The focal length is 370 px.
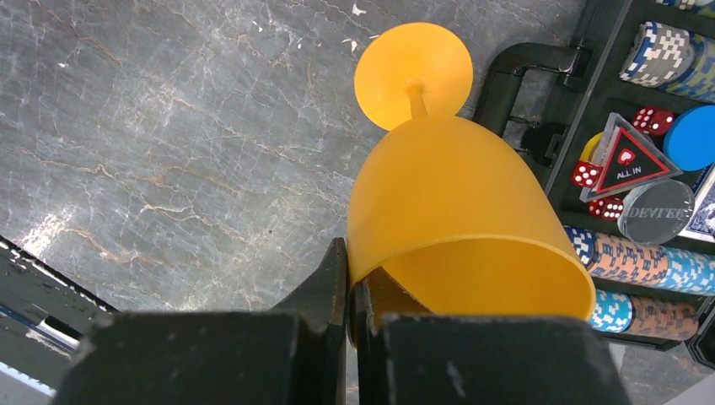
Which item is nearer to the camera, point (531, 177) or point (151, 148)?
point (531, 177)

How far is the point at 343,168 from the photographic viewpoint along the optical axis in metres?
0.32

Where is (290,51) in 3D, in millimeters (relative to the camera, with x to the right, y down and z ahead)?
(-51, -119, 283)

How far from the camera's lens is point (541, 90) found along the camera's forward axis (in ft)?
0.98

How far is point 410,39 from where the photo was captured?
0.21 metres

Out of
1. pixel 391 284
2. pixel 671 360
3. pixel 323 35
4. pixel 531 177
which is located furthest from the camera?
pixel 671 360

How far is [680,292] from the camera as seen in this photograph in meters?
0.33

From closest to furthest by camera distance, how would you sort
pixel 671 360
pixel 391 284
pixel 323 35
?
pixel 391 284 → pixel 323 35 → pixel 671 360

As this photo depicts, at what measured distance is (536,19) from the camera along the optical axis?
290 millimetres

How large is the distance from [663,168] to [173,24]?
15.31 inches

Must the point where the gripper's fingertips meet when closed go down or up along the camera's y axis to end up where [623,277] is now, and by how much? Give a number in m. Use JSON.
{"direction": "down", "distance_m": 0.045}

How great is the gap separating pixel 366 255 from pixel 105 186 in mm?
299

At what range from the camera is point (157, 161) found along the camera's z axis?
0.999 ft

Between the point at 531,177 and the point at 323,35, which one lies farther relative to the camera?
the point at 323,35

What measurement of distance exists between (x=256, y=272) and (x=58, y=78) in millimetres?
222

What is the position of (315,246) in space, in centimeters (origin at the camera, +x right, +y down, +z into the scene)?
(-3.8, 4.1, 34.5)

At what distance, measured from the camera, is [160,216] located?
32.1cm

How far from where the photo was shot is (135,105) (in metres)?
0.29

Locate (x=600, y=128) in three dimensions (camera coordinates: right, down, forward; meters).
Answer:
(0.188, -0.058, 0.277)

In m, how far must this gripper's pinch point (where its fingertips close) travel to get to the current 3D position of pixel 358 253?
0.04

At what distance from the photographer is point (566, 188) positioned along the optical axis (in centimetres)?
29.0

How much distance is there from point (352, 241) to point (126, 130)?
26.6 cm

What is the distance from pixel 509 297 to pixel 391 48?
154 mm

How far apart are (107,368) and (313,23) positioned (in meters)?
0.29

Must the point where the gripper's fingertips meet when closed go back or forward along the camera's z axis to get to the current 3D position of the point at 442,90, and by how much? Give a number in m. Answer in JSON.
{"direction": "forward", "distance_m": 0.081}

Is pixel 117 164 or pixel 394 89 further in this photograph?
pixel 117 164

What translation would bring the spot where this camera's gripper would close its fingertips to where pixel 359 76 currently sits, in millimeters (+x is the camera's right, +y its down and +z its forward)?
(4, -96, 77)
